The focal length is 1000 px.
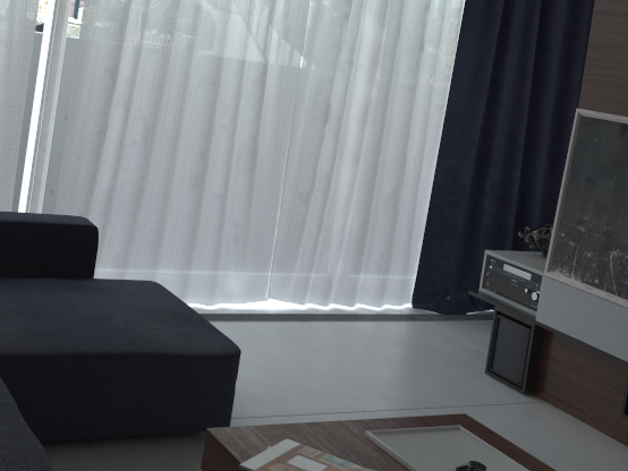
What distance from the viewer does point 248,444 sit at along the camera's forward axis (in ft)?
8.13

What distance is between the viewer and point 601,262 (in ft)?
13.1

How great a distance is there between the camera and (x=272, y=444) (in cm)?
251

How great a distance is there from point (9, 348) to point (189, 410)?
618 millimetres

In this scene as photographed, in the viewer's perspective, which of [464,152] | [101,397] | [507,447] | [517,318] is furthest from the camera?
[464,152]

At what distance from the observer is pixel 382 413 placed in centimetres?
385

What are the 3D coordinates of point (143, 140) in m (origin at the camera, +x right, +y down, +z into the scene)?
(-0.77, -0.42, 4.48)

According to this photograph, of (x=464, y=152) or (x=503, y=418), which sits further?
(x=464, y=152)

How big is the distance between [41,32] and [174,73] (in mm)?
620

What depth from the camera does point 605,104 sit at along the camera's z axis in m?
4.02

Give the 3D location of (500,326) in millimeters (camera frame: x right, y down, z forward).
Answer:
(798, 381, 4464)

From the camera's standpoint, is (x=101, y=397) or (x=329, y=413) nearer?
(x=101, y=397)

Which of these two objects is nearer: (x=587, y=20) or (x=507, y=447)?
(x=507, y=447)

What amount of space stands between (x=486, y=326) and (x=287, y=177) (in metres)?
1.34

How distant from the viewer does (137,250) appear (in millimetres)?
4629

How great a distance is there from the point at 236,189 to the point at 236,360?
63.6 inches

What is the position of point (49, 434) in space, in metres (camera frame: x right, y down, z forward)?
(-0.78, 0.58, 3.04)

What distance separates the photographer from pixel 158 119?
447 cm

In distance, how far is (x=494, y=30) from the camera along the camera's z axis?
526 centimetres

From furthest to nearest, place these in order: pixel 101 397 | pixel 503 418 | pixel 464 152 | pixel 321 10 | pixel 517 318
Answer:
pixel 464 152 → pixel 321 10 → pixel 517 318 → pixel 503 418 → pixel 101 397

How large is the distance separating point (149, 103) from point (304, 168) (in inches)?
35.1

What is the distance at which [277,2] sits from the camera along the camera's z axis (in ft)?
15.4

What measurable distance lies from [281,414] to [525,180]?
257cm
